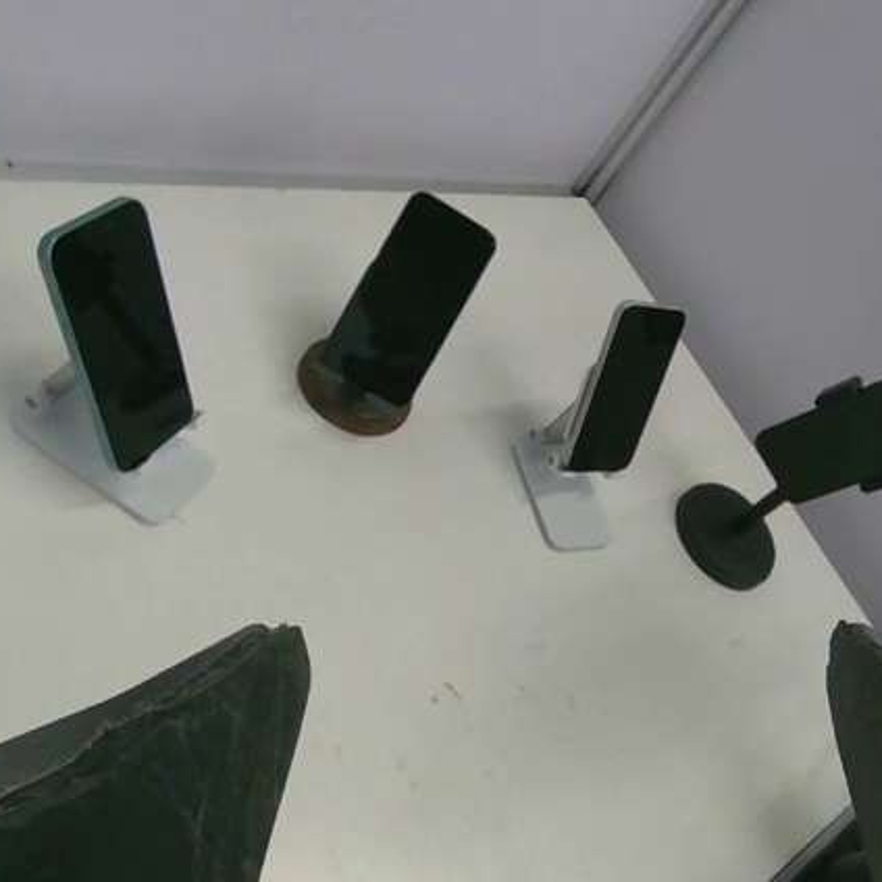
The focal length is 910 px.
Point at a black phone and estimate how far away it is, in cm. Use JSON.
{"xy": [620, 390], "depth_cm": 70.8}
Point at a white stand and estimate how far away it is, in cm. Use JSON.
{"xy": [560, 489], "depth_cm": 77.0}
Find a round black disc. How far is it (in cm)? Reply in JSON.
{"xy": [731, 556], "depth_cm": 84.1}
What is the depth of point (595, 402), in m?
0.70
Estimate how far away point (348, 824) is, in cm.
53.6
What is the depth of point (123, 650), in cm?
51.7
